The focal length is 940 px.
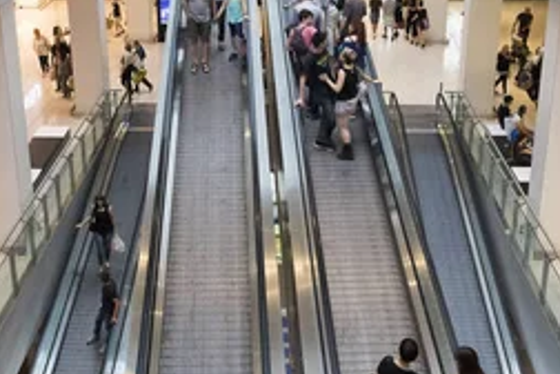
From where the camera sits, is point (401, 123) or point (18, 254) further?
point (401, 123)

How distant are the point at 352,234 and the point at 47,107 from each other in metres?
13.1

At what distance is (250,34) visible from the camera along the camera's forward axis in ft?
38.4

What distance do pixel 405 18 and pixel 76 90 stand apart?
9.52 m

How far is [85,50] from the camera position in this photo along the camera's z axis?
66.9 feet

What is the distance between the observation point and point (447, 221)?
14.4m

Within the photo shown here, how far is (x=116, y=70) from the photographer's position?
23761 millimetres

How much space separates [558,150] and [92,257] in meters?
7.19

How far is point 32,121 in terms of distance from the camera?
65.3 feet

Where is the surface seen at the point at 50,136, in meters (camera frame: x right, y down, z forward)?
(-4.37, -0.95, 17.73)

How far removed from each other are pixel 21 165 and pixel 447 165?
6868 mm

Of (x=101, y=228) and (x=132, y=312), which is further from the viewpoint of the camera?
(x=101, y=228)

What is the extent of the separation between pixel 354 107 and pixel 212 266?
2.76 metres

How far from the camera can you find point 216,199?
10.1 meters

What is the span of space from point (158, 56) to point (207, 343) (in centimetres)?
1713

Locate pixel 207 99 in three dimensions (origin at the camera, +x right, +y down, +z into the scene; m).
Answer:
(-0.92, -1.11, 11.85)

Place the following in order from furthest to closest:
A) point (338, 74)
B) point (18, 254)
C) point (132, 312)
point (18, 254) > point (338, 74) > point (132, 312)

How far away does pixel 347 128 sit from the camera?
35.4 ft

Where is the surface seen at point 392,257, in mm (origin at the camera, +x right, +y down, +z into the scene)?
(1115, 693, 9446)

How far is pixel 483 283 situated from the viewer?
1279cm

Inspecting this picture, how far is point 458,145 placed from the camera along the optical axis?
15.5 metres

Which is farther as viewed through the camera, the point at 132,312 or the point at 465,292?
the point at 465,292

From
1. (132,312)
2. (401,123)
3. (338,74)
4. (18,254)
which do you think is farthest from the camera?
(401,123)
